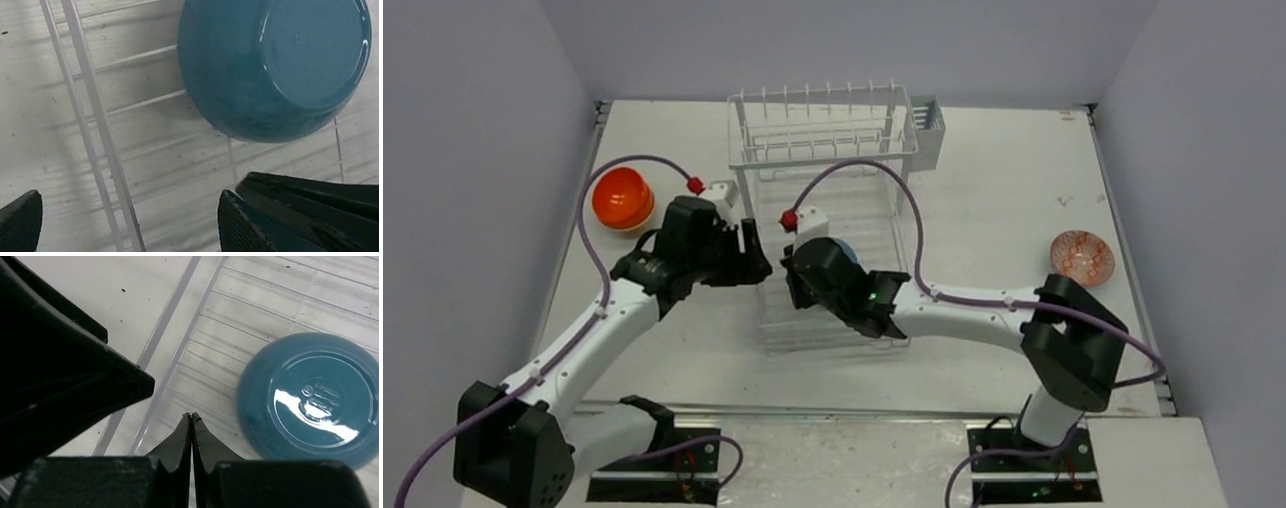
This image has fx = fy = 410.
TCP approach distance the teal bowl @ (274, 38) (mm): 92
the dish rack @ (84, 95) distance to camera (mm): 258
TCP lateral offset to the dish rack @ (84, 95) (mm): left 31
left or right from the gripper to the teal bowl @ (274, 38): right
